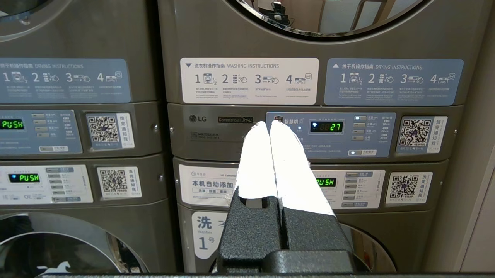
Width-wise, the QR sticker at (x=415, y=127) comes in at 2.7 in.
